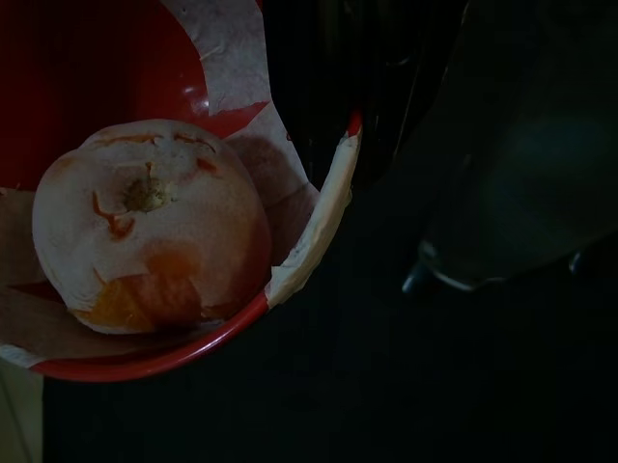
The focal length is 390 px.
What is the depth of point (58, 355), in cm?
8.9
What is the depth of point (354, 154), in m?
0.067
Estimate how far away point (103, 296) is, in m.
0.094
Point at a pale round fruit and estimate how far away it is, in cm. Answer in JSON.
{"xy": [151, 231], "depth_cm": 9.4}
